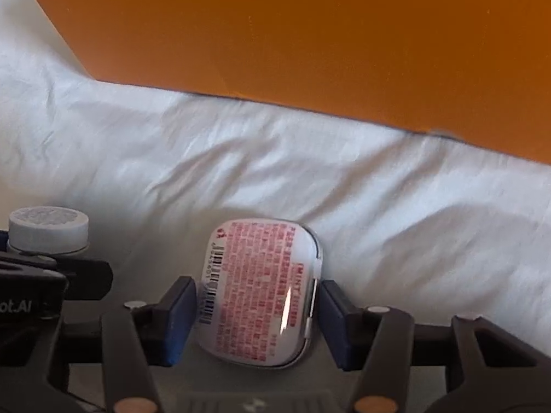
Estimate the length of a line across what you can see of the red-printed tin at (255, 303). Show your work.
Actual span ≈ 5.1 cm
Edge pixels: (246, 365), (269, 218)
Apparent span = √((269 − 246)² + (365 − 218)²) = 149 px
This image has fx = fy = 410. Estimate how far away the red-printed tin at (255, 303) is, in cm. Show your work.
Distance from the camera = focal length × actual span / apparent span = 410 × 5.1 / 149 = 14.0 cm
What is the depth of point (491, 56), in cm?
12.6
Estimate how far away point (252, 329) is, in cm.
12.9
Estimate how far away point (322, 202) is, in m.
0.181
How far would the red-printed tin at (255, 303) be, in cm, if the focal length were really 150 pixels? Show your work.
Distance from the camera = focal length × actual span / apparent span = 150 × 5.1 / 149 = 5.1 cm
